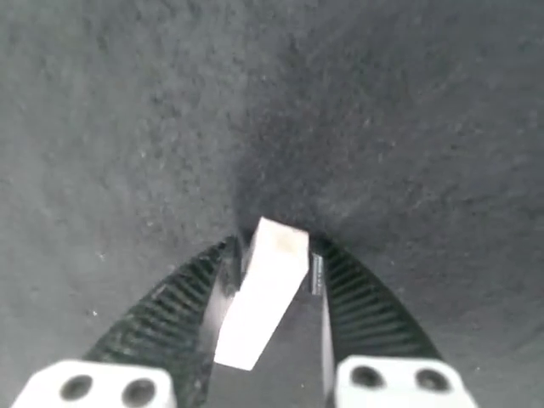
What distance is point (333,223) from the camera at? Measure in m. No need to be exact.
=> 0.11 meters
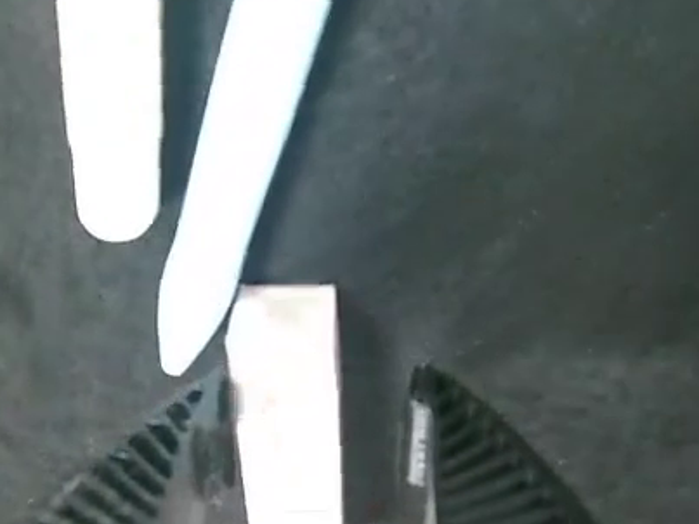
What distance is the white pen near (108,66) from the camera at? Measure in m. No need to be exact.
=> 0.10 meters
